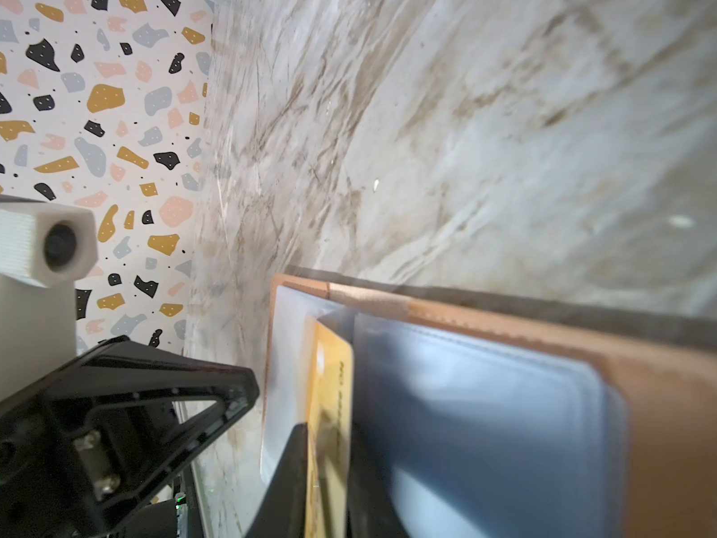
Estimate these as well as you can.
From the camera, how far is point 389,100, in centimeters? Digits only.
10.8
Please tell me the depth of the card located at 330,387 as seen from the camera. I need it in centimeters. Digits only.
9.1
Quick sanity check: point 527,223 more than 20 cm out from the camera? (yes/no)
No
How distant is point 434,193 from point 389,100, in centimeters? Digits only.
4.2
